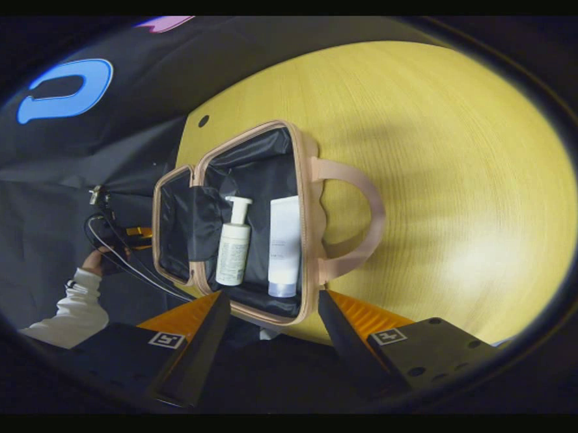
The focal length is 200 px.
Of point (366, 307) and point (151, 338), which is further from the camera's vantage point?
point (366, 307)

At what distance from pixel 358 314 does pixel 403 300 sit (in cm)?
14.3

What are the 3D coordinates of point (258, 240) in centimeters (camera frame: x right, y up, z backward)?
(-5.1, -4.5, -32.9)

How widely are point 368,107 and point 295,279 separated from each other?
31.3cm

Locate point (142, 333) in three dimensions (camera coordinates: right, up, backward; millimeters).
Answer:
(-68, -63, -55)

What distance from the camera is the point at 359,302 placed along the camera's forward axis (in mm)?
119

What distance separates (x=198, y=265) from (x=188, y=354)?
0.345m

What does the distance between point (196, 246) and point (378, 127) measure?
39.1 cm

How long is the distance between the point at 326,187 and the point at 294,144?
0.081 metres

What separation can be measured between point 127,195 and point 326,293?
88.4 centimetres

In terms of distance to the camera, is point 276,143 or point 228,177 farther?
point 228,177

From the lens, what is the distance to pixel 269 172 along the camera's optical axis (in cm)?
31.5

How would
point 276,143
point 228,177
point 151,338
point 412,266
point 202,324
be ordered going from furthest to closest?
point 228,177 → point 276,143 → point 412,266 → point 202,324 → point 151,338

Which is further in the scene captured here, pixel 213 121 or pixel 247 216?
pixel 213 121

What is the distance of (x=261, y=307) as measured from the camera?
0.269 meters

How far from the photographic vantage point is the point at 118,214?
0.654 m

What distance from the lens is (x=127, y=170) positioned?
0.530 m

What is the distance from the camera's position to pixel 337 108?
0.861 feet

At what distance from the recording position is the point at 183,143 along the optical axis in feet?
1.855

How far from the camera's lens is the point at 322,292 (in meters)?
0.145

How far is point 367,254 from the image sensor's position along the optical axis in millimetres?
193

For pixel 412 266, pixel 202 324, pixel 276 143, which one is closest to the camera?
pixel 202 324

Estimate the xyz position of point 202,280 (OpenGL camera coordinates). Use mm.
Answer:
(-178, -149, -359)
